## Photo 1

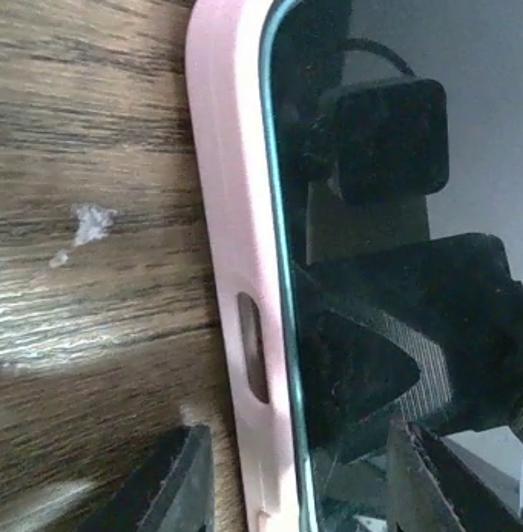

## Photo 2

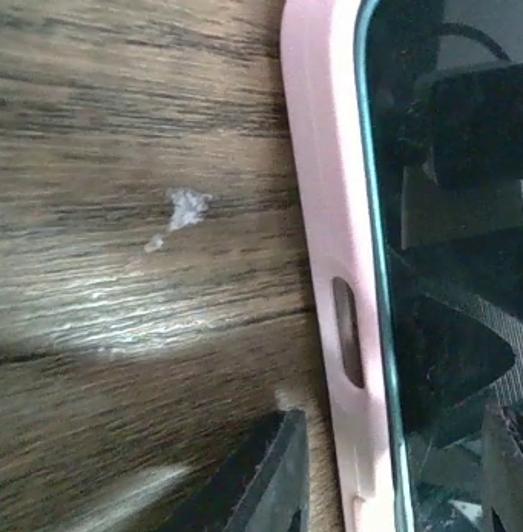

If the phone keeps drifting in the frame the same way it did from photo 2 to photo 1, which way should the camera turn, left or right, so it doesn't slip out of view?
Left.
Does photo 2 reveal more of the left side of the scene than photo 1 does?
Yes.
